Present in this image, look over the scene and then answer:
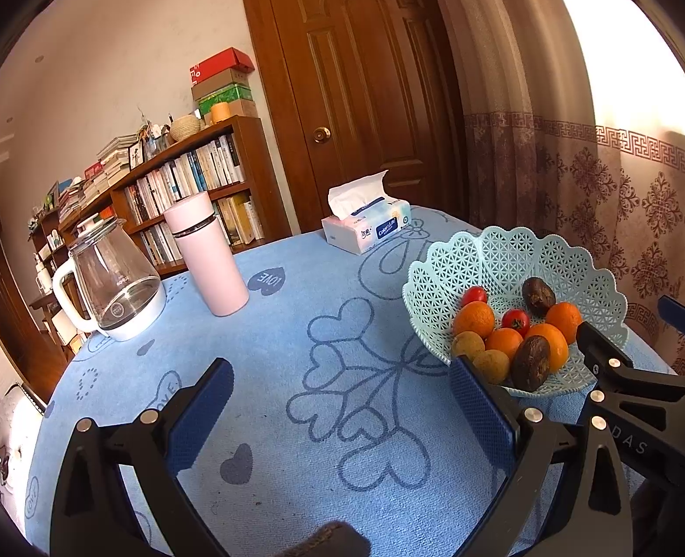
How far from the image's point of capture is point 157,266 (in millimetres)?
1208

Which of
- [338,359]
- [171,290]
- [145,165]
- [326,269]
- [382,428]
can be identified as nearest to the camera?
[382,428]

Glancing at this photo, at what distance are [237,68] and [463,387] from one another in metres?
1.23

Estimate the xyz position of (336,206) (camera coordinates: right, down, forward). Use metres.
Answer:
(-0.010, -0.112, 0.409)

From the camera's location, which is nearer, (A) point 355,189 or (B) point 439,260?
(B) point 439,260

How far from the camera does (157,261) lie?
1209 millimetres

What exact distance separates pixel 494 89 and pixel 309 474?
0.95m

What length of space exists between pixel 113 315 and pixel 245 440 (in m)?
0.32

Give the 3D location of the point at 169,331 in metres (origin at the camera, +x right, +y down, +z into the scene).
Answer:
(-0.252, 0.077, 0.329)

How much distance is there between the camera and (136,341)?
0.32 metres

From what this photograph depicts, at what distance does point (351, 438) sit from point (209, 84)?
122.5 centimetres

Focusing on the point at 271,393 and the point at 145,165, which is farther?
the point at 145,165

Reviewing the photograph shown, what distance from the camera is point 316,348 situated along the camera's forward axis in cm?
26.0

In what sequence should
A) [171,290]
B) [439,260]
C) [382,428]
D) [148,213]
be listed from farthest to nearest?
[148,213], [171,290], [439,260], [382,428]

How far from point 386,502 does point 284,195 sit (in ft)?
3.97

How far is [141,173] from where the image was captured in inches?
36.23

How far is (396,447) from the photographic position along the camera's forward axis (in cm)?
15.9

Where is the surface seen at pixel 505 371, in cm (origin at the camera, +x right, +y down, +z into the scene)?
(10.9, 6.1, 14.8)

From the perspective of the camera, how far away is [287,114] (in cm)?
98.8

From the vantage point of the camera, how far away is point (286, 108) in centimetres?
97.3

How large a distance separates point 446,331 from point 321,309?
14.4cm

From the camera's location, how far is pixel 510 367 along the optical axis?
15.4 centimetres

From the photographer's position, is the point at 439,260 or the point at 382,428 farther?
the point at 439,260
